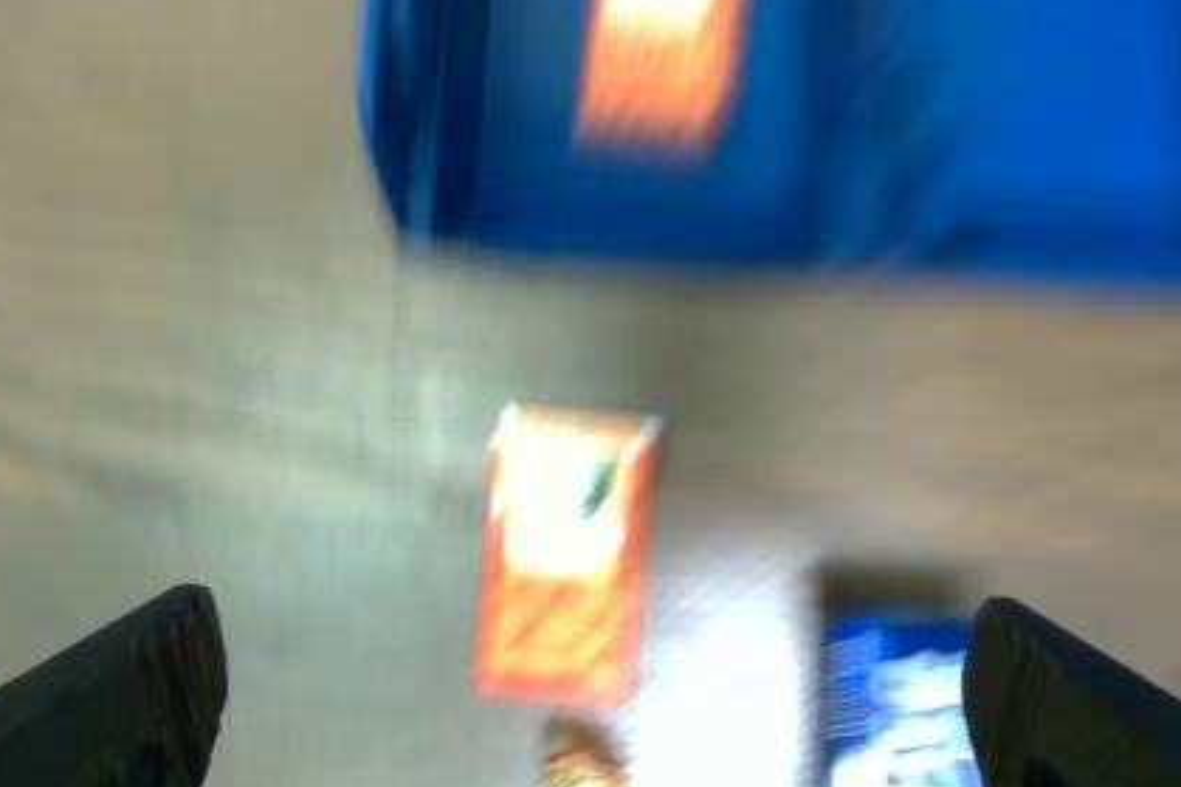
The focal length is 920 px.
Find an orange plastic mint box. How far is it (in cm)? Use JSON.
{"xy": [573, 458], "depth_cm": 22.8}
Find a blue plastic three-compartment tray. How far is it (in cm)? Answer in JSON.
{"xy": [1123, 46], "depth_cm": 23.8}
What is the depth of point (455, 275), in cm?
24.1
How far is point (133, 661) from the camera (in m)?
0.084
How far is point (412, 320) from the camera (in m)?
0.240
